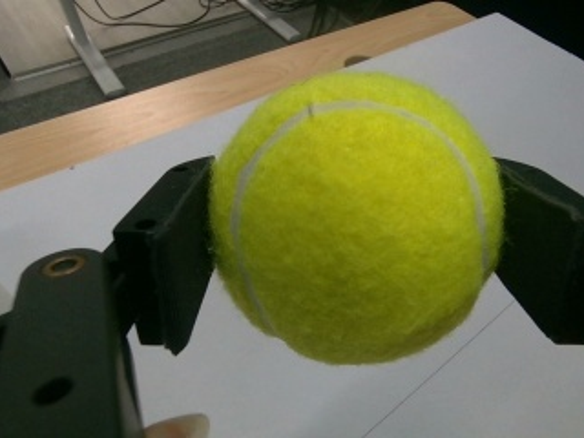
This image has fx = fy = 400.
Q1. Is the distance from the camera to the ball at x=354, y=214 smaller than the distance from the camera to the spot at x=581, y=190? Write 1 for yes and 0 for no.
A1. 1

Q2. Along the viewing direction, how far away is the spot at x=530, y=395? Use millimetres. Use a full sentence.
A2. In camera coordinates, the spot at x=530, y=395 has a depth of 241 millimetres.

Q3. Measure how far the spot at x=146, y=81 and the ball at x=354, y=214 are from each other. Use millimetres. Use a full sentence.
A3. Between the spot at x=146, y=81 and the ball at x=354, y=214, the distance is 1724 millimetres.

Q4. Does the spot at x=583, y=252 appear closer to the camera than the spot at x=210, y=145 in this picture? Write 1 for yes and 0 for no.
A4. 1

Q5. Kindly provide the distance between the spot at x=583, y=252 and the spot at x=210, y=145. Use millimetres. Use a full sentence.
A5. The Euclidean distance from the spot at x=583, y=252 to the spot at x=210, y=145 measures 336 millimetres.

Q6. need distance the spot at x=219, y=344 to the spot at x=530, y=395
Use millimetres. Use a full sentence.
A6. Measured point to point, the spot at x=219, y=344 and the spot at x=530, y=395 are 202 millimetres apart.

Q7. Measure the straight-line distance from the spot at x=314, y=48 to the spot at x=581, y=190. Use millimetres. Use a full sentence.
A7. The straight-line distance between the spot at x=314, y=48 and the spot at x=581, y=190 is 359 millimetres.

